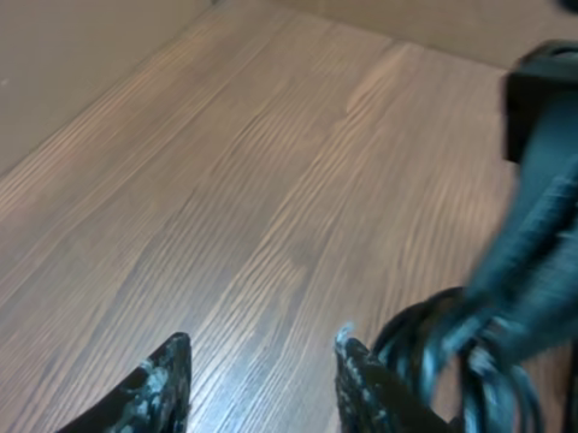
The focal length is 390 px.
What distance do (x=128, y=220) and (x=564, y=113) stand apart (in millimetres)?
483

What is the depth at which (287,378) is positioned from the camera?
40.4 centimetres

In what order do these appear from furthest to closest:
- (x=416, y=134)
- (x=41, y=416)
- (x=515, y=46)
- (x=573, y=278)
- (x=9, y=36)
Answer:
(x=515, y=46)
(x=416, y=134)
(x=9, y=36)
(x=41, y=416)
(x=573, y=278)

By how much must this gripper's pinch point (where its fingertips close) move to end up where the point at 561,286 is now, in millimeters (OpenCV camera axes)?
(75, -16, 7)

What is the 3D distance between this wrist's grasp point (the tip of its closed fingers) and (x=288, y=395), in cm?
33.3

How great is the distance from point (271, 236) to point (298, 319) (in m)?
0.113

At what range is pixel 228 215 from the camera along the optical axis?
0.515 m

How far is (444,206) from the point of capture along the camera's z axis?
540 mm

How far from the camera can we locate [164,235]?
493mm

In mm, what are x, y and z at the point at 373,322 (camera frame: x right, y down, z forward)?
(94, 119, 441)

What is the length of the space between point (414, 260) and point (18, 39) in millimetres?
579

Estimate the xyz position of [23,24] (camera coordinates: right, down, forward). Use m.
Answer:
(-0.342, -0.247, 0.483)

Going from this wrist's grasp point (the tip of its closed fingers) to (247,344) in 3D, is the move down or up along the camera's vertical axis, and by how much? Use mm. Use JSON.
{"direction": "down", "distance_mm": 105}

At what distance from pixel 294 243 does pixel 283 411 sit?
0.194 metres

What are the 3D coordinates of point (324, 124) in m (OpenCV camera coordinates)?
(0.055, -0.146, 0.623)

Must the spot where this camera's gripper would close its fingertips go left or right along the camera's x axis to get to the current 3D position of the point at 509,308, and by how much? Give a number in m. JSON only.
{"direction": "right", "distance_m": 0.064}

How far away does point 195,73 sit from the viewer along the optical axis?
26.88 inches

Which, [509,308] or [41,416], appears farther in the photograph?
[41,416]

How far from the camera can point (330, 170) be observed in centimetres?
56.8

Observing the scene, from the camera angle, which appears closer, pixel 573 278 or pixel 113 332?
pixel 573 278

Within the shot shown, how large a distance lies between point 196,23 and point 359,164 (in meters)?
0.469

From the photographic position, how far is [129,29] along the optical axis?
0.642 m

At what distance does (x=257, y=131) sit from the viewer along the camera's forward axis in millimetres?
606

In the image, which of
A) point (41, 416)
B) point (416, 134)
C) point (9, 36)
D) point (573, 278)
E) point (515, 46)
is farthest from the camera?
point (515, 46)

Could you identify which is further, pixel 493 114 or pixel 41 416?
pixel 493 114

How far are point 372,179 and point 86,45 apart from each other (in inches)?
18.71

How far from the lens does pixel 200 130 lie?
0.603 metres
